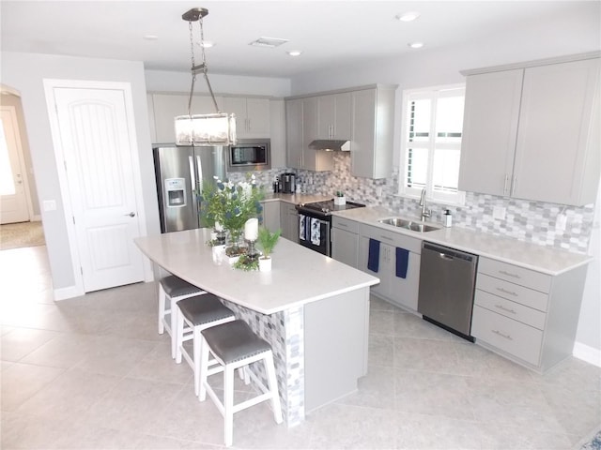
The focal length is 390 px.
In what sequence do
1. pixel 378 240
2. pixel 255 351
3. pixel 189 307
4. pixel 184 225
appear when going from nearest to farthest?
pixel 255 351 < pixel 189 307 < pixel 378 240 < pixel 184 225

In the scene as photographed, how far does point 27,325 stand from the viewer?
405cm

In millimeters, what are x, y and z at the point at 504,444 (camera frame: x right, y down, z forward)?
(1270, 1369, 2418)

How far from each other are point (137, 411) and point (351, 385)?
5.06 ft

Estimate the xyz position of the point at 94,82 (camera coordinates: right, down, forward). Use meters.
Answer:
(-2.31, -1.59, 4.36)

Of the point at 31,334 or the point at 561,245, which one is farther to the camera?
the point at 31,334

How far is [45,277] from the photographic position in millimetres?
5406

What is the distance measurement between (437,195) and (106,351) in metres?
3.73

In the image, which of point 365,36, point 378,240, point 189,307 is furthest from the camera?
point 378,240

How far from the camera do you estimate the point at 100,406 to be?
2.81 metres

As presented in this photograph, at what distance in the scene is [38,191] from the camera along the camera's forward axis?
14.1ft

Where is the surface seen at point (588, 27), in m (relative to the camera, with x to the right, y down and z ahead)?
(2.16, -1.48, 2.92)

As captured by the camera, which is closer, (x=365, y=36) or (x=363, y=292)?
(x=363, y=292)

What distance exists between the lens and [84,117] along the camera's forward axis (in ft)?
14.4

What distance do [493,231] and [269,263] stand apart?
2335mm

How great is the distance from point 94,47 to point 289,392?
142 inches

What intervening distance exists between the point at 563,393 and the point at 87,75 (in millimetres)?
5395

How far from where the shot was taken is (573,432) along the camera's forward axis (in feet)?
8.27

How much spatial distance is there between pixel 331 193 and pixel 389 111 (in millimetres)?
1664

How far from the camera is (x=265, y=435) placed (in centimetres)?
252

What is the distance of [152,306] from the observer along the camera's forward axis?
4.41 meters

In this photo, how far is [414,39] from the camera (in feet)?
12.0

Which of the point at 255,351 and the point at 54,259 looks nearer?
the point at 255,351
